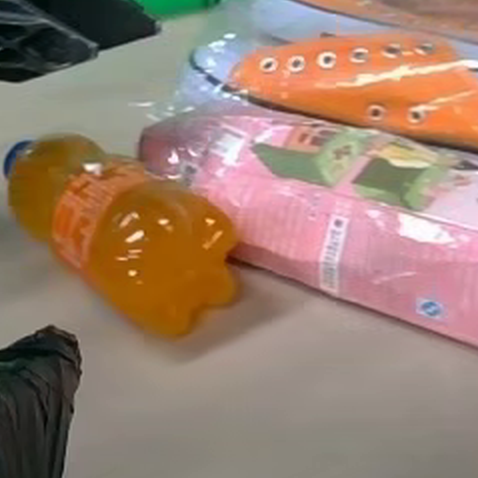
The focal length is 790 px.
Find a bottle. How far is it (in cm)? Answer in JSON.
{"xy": [145, 241], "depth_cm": 31.8}
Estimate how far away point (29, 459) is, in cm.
8.3
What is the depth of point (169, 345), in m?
0.34
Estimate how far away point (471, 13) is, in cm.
45.4
